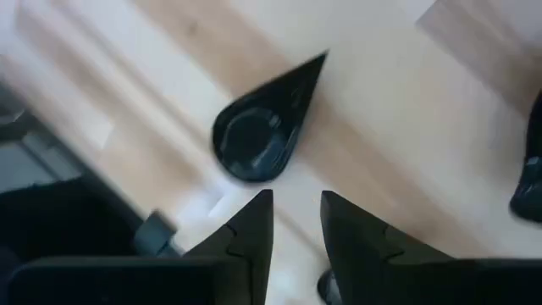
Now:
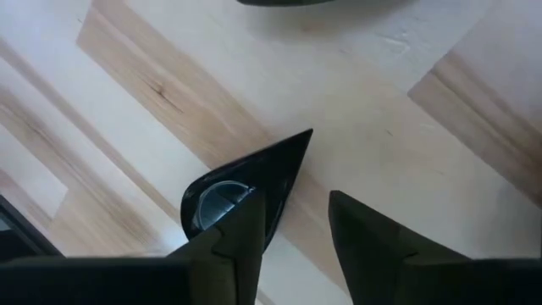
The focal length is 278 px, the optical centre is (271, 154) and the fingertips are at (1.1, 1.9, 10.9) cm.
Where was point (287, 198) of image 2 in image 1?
[303, 121]
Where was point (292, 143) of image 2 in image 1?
[306, 72]
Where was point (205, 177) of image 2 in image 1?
[232, 105]
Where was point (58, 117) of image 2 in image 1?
[103, 59]
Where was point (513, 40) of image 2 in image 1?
out of view
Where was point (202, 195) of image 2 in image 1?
[230, 124]
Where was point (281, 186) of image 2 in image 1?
[297, 112]
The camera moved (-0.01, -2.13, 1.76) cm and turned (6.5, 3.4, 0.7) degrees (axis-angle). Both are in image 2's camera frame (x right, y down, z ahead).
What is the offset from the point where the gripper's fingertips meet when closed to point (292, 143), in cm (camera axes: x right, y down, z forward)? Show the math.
Same point in image 1: (306, 72)
Lens distortion: small
Without the rotation = (306, 72) rotated by (-6.5, -3.4, -0.7) degrees = (288, 105)
Disparity in y = 105 - 143 = -38 px
Pixels from centre = 105 - 154 = -49 px
Depth = (focal length · move down - pixels from centre · move ahead) / disparity = (278 · (-2.13) - (-49) · 1.76) / (-38) = (-592.14 - (-86.24)) / (-38) = -505.9 / (-38) = 13.3 cm
Right of the camera = (x - centre x) · depth / focal length = (292 - 271) · 13.3 / 278 = 1.0 cm
Down from the camera = (y - centre y) · depth / focal length = (143 - 154) · 13.3 / 278 = -0.5 cm
From the fingertips = (right, down, depth) - fingertips = (1.0, -0.5, 13.3) - (1.1, 1.9, 10.9) = (-0.1, -2.4, 2.4) cm
Between the fingers? no
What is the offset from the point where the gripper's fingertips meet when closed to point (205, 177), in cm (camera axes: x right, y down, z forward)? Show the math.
Same point in image 1: (232, 105)
Lens distortion: small
Without the rotation = (232, 105) rotated by (-6.5, -3.4, -0.7) degrees = (215, 137)
Disparity in y = 137 - 177 = -40 px
Pixels from centre = 137 - 154 = -17 px
Depth = (focal length · move down - pixels from centre · move ahead) / disparity = (278 · (-2.13) - (-17) · 1.76) / (-40) = (-592.14 - (-29.92)) / (-40) = -562.22 / (-40) = 14.1 cm
Right of the camera = (x - centre x) · depth / focal length = (205 - 271) · 14.1 / 278 = -3.3 cm
Down from the camera = (y - centre y) · depth / focal length = (177 - 154) · 14.1 / 278 = 1.2 cm
From the fingertips = (right, down, depth) - fingertips = (-3.3, 1.2, 14.1) - (1.1, 1.9, 10.9) = (-4.4, -0.7, 3.2) cm
Between the fingers? no
